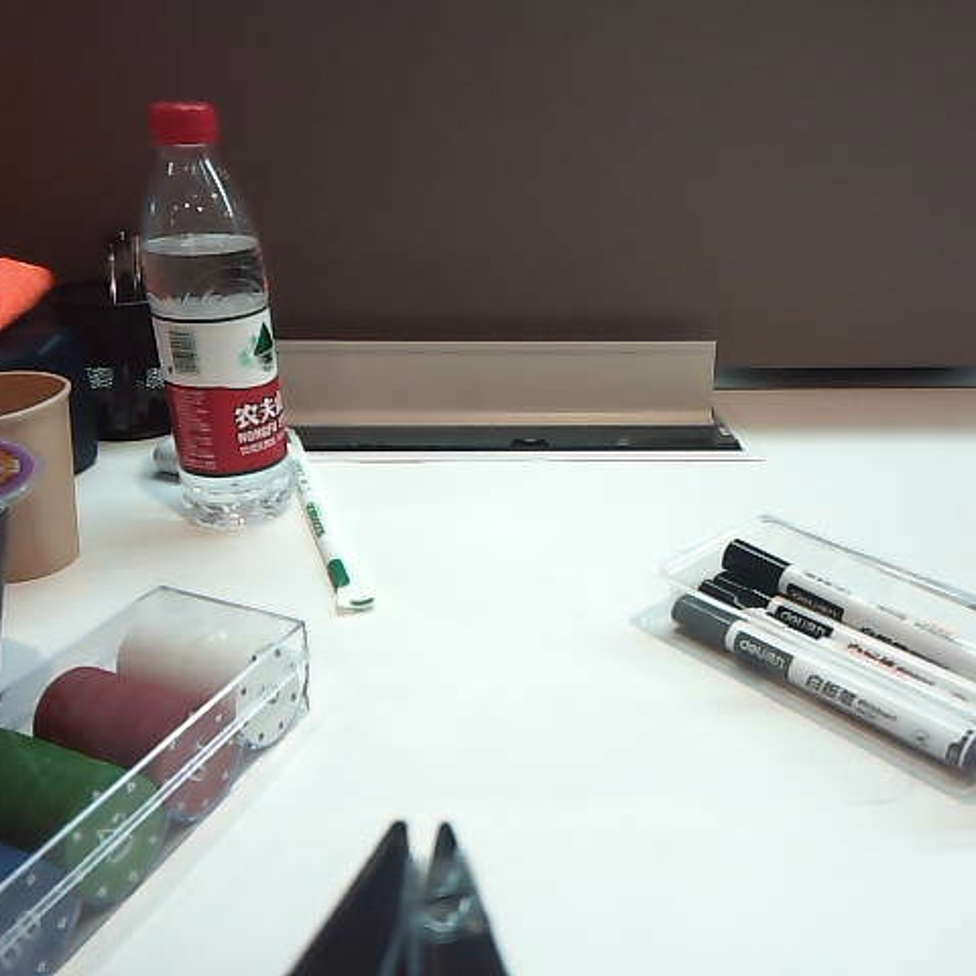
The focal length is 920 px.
- Find the true width of the bottle.
- About 5.9cm.
- Whats the length of the bottle
- About 22.4cm.
- Say the depth of the chip tray.
- About 29.2cm.
- Which is closer: the markers, the bottle?
- The markers.
